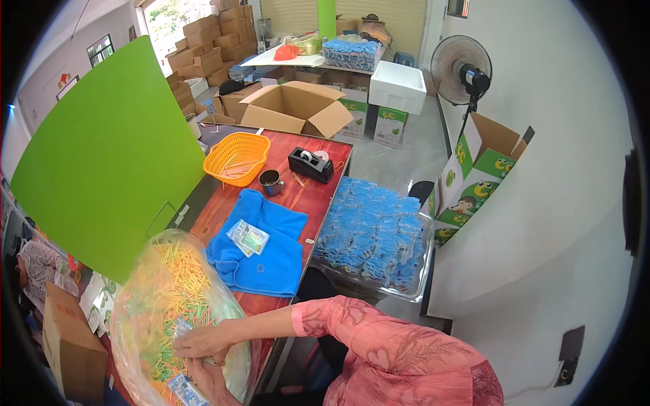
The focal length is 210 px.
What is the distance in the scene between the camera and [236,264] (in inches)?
20.61

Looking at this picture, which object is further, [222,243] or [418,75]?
[418,75]

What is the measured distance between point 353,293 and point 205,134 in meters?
1.051

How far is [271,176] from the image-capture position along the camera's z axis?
64.3cm

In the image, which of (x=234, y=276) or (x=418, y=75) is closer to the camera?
(x=234, y=276)

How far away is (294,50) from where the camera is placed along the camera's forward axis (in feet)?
4.450

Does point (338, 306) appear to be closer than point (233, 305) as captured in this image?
Yes

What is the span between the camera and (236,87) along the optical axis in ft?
5.385

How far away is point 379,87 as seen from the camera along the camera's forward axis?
132.1 centimetres

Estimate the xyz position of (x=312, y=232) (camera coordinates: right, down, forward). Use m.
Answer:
(-0.021, 0.084, 0.601)

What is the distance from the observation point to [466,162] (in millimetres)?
639

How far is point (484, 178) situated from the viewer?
0.595 meters

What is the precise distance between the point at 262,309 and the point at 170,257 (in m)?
0.327

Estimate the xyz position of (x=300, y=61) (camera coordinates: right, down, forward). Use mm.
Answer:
(-153, -1130, 1382)

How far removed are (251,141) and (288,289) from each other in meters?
0.551

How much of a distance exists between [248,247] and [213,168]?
34.6cm

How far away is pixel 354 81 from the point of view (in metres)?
1.595

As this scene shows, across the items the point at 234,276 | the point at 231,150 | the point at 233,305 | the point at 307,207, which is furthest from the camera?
the point at 231,150

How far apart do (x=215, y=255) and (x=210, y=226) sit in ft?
0.427

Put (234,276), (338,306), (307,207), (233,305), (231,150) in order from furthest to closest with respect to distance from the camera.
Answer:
(231,150)
(307,207)
(234,276)
(233,305)
(338,306)

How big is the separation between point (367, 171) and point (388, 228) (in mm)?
900

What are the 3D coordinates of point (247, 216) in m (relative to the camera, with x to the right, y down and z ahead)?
(-0.215, 0.039, 0.605)

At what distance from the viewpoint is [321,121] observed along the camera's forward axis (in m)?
0.864
